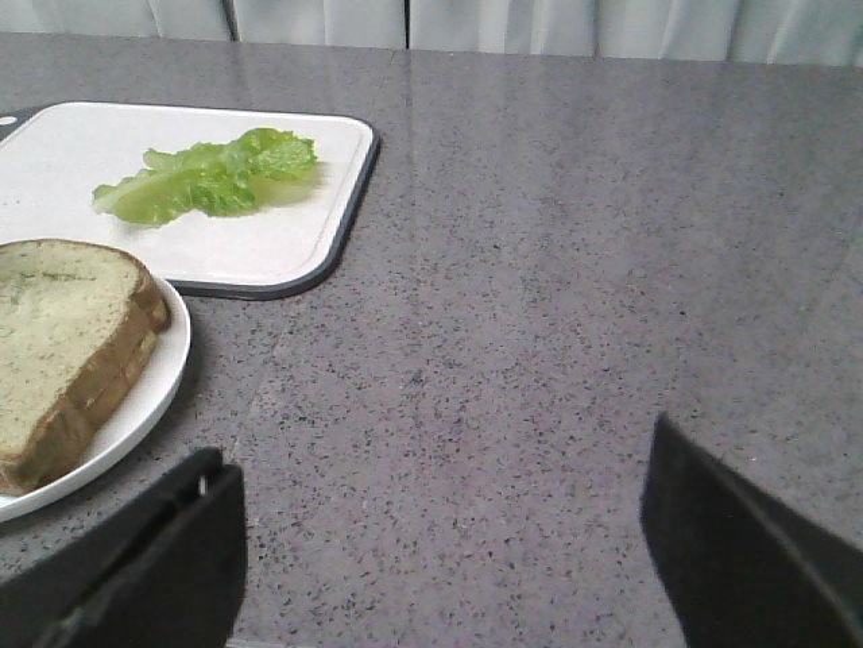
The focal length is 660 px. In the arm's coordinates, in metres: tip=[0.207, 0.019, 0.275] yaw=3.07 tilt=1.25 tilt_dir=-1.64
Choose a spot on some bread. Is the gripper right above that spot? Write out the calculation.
Bread: pixel (82, 304)
Going straight down, the gripper lands: below the image
Gap right in the image ≈ -0.187 m
Gap up in the image ≈ 0.200 m
Image right, in the arm's axes = (cos(yaw), sin(yaw)) = (cos(3.07), sin(3.07)) = (-0.997, 0.072)
Image up, in the arm's axes = (-sin(yaw), cos(yaw)) = (-0.072, -0.997)
Move = gap right * image right + gap up * image up = -0.187 * (-0.997, 0.072) + 0.200 * (-0.072, -0.997) = (0.172, -0.213) m
Goal = tip + move = (0.207, 0.019) + (0.172, -0.213) = (0.379, -0.194) m
Length of the move = sqrt(0.172^2 + (-0.213)^2) = 0.274 m
Lined up (within 0.02 m)? 0.274 >= 0.02, so no
